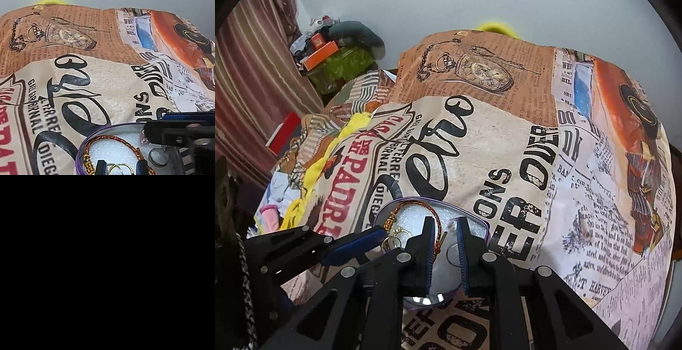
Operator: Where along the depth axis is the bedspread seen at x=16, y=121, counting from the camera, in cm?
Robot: 17.0
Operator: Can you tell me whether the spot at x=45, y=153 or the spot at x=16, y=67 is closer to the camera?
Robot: spot at x=45, y=153
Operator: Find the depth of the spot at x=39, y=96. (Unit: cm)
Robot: 23.3
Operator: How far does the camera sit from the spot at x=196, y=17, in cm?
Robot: 137.6
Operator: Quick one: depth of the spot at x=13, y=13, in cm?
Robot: 45.2
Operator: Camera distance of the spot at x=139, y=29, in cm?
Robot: 57.7
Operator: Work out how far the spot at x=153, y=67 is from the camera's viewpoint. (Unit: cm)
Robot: 29.9
